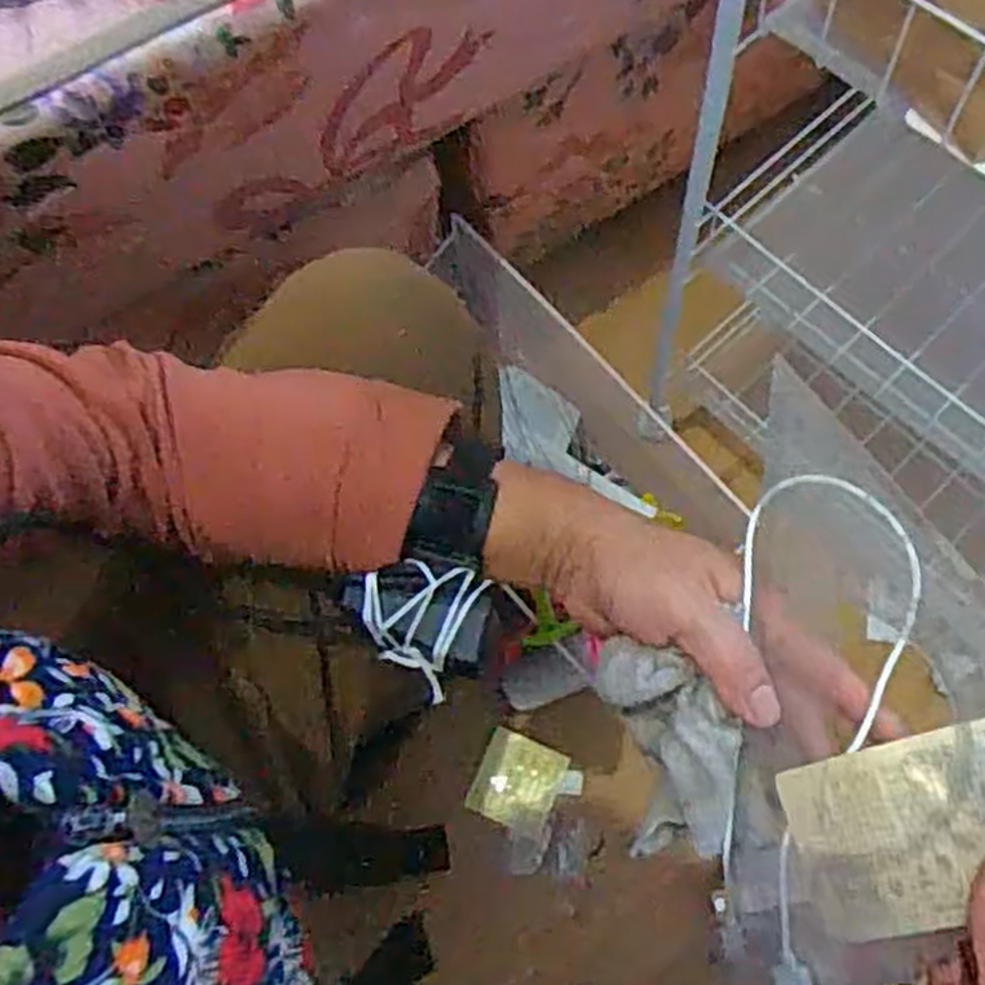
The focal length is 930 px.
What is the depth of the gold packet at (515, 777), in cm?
78.4
